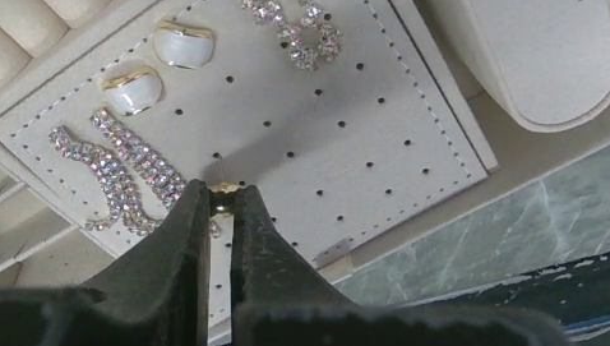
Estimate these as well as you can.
depth of the spot at pixel <44, 195> - 15 cm
measured distance the spot at pixel <258, 86> to the spot at pixel <606, 90> - 9 cm
nearer to lens (the spot at pixel <144, 10> / the spot at pixel <345, 125>) - the spot at pixel <144, 10>
depth at the spot at pixel <606, 90> - 15 cm
the spot at pixel <44, 195> to the spot at pixel <345, 125> straight line - 8 cm
point-to-point distance the spot at pixel <246, 91>–the spot at pixel <144, 10> - 3 cm
